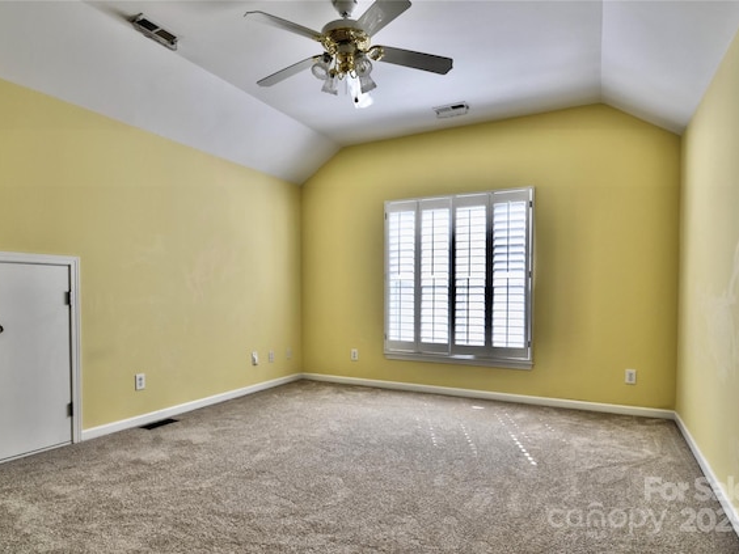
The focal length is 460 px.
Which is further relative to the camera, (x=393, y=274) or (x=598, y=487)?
(x=393, y=274)

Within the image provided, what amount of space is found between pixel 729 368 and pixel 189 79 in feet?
13.6

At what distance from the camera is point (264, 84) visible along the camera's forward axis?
122 inches

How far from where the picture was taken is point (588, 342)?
14.5 feet

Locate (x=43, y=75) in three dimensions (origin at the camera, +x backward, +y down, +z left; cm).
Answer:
(-312, -140, 225)

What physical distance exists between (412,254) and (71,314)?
332 cm

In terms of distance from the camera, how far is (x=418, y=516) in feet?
7.77

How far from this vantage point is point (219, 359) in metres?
4.74

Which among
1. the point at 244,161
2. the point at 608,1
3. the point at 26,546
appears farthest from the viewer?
the point at 244,161

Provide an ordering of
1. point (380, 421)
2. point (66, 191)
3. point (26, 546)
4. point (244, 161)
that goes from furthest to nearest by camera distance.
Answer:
point (244, 161) > point (380, 421) > point (66, 191) > point (26, 546)

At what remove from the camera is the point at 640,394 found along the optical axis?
13.8 ft

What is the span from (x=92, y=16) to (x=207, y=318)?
2.73m

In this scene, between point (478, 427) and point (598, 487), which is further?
point (478, 427)

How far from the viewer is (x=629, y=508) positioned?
248cm

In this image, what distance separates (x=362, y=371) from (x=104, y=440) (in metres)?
2.85

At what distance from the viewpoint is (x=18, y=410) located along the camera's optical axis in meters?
3.10

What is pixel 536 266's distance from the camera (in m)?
4.59

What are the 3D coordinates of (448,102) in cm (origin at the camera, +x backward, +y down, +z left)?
(-438, -166, -75)

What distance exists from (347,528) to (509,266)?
313 cm

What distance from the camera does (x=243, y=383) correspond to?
5027 mm

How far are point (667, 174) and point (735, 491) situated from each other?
9.22 ft

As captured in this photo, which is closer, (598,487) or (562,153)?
(598,487)

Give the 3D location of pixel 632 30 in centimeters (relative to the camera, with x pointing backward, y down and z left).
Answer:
(-292, -155, -165)
